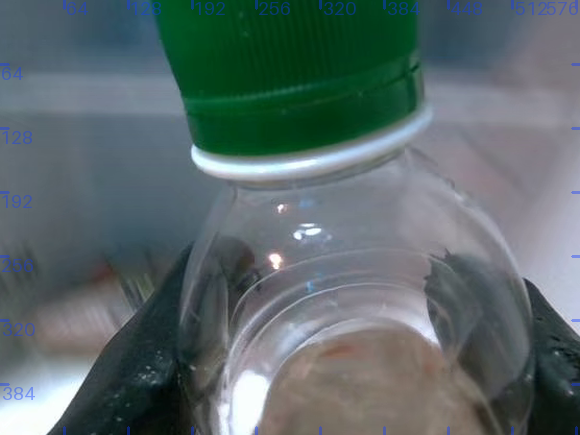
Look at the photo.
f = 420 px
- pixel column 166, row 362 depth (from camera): 2.5 inches
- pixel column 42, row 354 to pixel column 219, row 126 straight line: 11.1 inches
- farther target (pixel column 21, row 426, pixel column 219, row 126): pixel column 21, row 426
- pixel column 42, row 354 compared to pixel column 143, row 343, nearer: pixel column 143, row 343
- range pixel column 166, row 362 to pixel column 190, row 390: 0.3 inches
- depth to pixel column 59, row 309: 11.1 inches
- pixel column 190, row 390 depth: 2.6 inches
